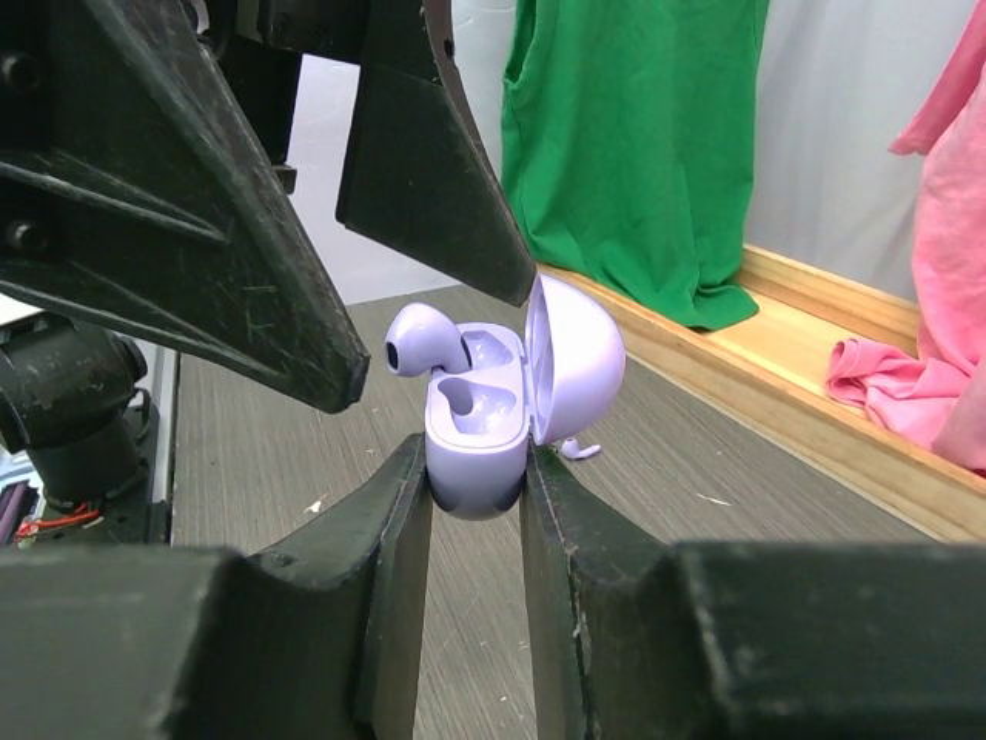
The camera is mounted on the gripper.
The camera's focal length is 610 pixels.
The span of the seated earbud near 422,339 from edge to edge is 1.6 cm.
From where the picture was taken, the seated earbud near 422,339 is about 12.3 cm away.
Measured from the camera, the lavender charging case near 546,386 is 11.3 cm away.
